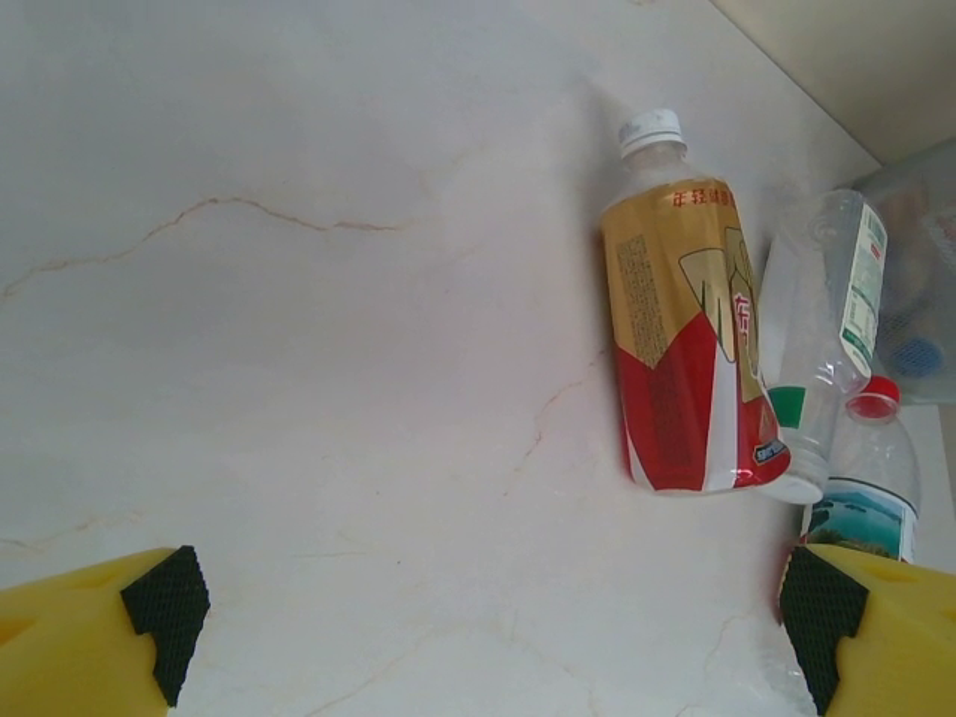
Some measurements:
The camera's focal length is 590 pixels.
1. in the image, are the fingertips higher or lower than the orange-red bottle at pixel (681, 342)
lower
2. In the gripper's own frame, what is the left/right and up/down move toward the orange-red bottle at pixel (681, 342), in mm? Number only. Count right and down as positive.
+86, +33
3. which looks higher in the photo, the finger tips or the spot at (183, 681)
the finger tips
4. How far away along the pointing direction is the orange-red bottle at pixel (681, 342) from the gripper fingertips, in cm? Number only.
16.4
